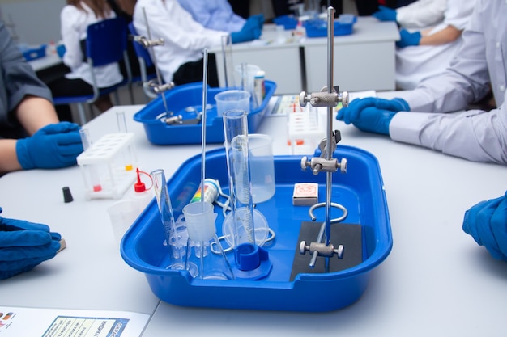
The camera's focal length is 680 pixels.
How wide is the metal rod near [202, 125], for grasping purposes in cm? Reply in plain English. Answer: Around 0.4 cm across.
The blue latex glove near [372, 113] or the metal rod near [202, 125], which one's closer? Reply in plain English. Answer: Going with the metal rod.
What would a ruler say the metal retort stand near [326, 159] is, lengthwise in cm? Reply in plain English. Answer: Around 33.0 cm, longest side.
